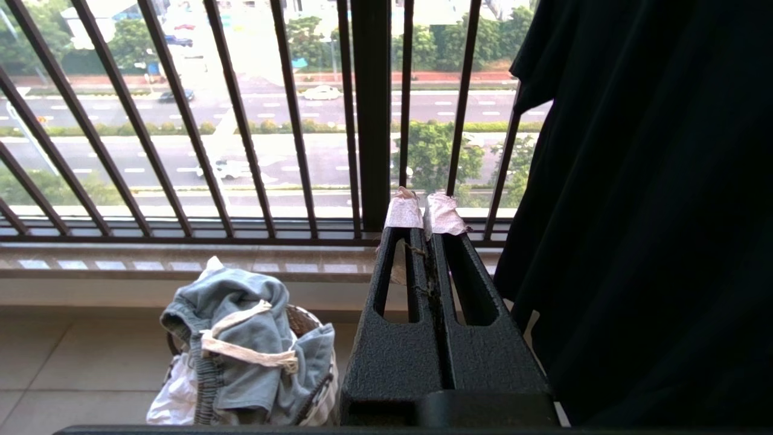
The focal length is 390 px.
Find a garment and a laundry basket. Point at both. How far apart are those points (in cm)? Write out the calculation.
Garment: at (250, 393), depth ≈ 75.4 cm
Laundry basket: at (317, 414), depth ≈ 81.0 cm
Offset across the image ≈ 13.8 cm
Depth offset = 81.0 - 75.4 = 5.6 cm
Distance = √(offset across the image² + depth offset²) = √(13.8² + 5.6²) = 14.9 cm
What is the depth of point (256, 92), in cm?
88.6
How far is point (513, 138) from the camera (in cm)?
93.4
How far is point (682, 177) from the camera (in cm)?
34.2
